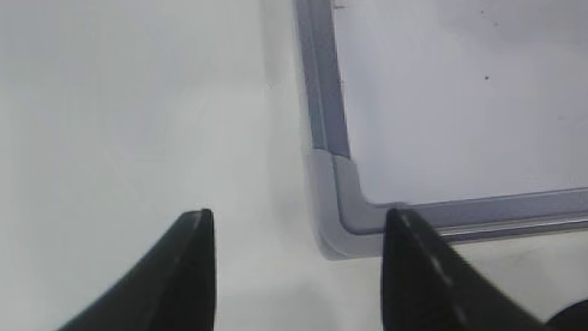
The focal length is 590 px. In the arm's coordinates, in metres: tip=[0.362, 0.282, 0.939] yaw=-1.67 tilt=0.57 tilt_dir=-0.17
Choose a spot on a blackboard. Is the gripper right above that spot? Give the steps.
Blackboard: pixel (331, 202)
Going straight down, the gripper lands at: (282, 242)
Offset right in the image ≈ 0.021 m
Offset up in the image ≈ 0.017 m
Image right, in the arm's axes = (cos(yaw), sin(yaw)) = (cos(-1.67), sin(-1.67)) = (-0.099, -0.995)
Image up, in the arm's axes = (-sin(yaw), cos(yaw)) = (0.995, -0.099)
Move = offset right · image right + offset up · image up = 0.021 · (-0.099, -0.995) + 0.017 · (0.995, -0.099) = (0.015, -0.023) m
New position = tip + move = (0.362, 0.282) + (0.015, -0.023) = (0.377, 0.259) m
Length of the move = √(0.015² + (-0.023)²) = 0.027 m
Lined up (within 0.02 m)? 0.027 ≥ 0.02, so no
